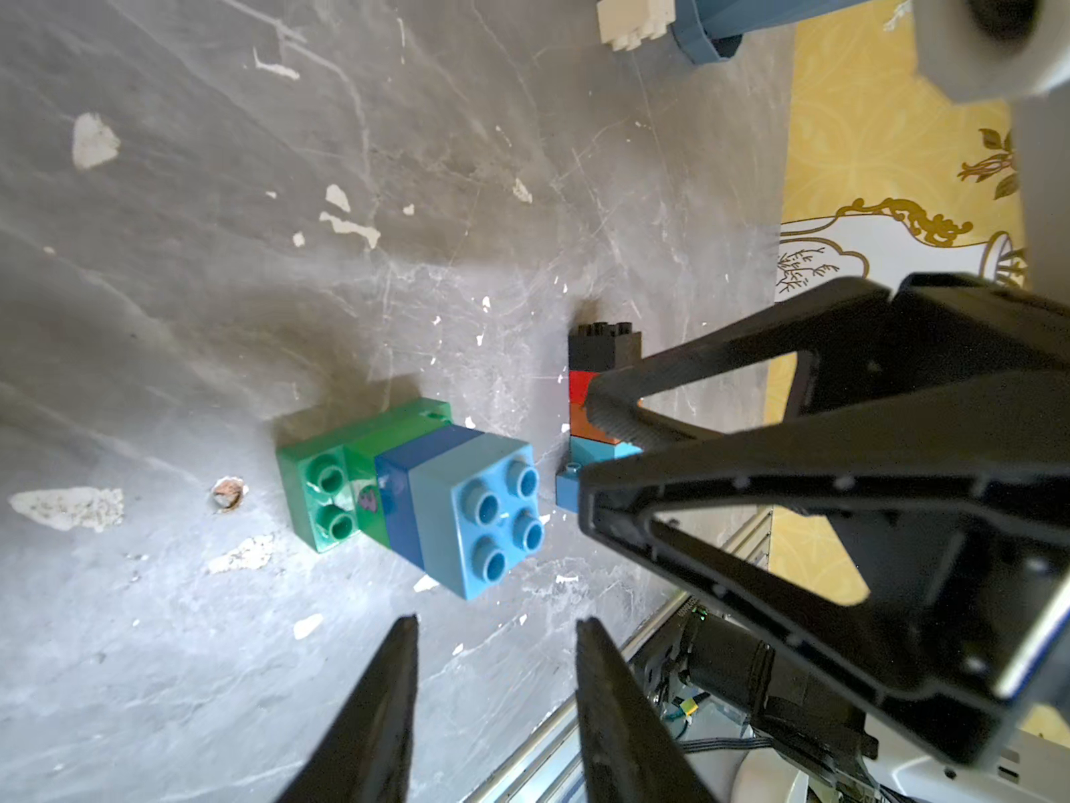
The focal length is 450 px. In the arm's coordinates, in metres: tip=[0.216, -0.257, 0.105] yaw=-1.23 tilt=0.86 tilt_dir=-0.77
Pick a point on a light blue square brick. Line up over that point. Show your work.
Light blue square brick: at (483, 519)
Spot straight below the gripper: (323, 532)
Offset right in the picture ~ 0.016 m
Offset up in the picture ~ 0.016 m
Picture right, in the arm's axes = (cos(yaw), sin(yaw)) = (cos(-1.23), sin(-1.23)) = (0.334, -0.942)
Picture up, in the arm's axes = (-sin(yaw), cos(yaw)) = (0.942, 0.334)
Move = offset right * picture right + offset up * picture up = 0.016 * (0.334, -0.942) + 0.016 * (0.942, 0.334) = (0.020, -0.010) m
New position = tip + move = (0.216, -0.257) + (0.020, -0.010) = (0.236, -0.267) m
Length of the move = sqrt(0.020**2 + (-0.010)**2) = 0.022 m
Lined up before moving (within 0.02 m)? 0.022 >= 0.02, so no
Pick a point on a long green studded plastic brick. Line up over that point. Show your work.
Long green studded plastic brick: at (325, 498)
Spot straight below the gripper: (323, 532)
Offset right in the picture ~ 0.001 m
Offset up in the picture ~ 0.011 m
Picture right, in the arm's axes = (cos(yaw), sin(yaw)) = (cos(-1.23), sin(-1.23)) = (0.334, -0.942)
Picture up, in the arm's axes = (-sin(yaw), cos(yaw)) = (0.942, 0.334)
Move = offset right * picture right + offset up * picture up = 0.001 * (0.334, -0.942) + 0.011 * (0.942, 0.334) = (0.011, 0.003) m
New position = tip + move = (0.216, -0.257) + (0.011, 0.003) = (0.227, -0.254) m
Length of the move = sqrt(0.011**2 + 0.003**2) = 0.011 m
Lined up before moving (within 0.02 m)? 0.011 < 0.02, so yes
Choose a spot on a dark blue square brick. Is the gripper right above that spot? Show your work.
Dark blue square brick: at (402, 500)
Spot straight below the gripper: (323, 532)
Offset right in the picture ~ 0.010 m
Offset up in the picture ~ 0.016 m
Picture right, in the arm's axes = (cos(yaw), sin(yaw)) = (cos(-1.23), sin(-1.23)) = (0.334, -0.942)
Picture up, in the arm's axes = (-sin(yaw), cos(yaw)) = (0.942, 0.334)
Move = offset right * picture right + offset up * picture up = 0.010 * (0.334, -0.942) + 0.016 * (0.942, 0.334) = (0.018, -0.004) m
New position = tip + move = (0.216, -0.257) + (0.018, -0.004) = (0.234, -0.261) m
Length of the move = sqrt(0.018**2 + (-0.004)**2) = 0.018 m
Lined up (within 0.02 m)? 0.018 < 0.02, so yes
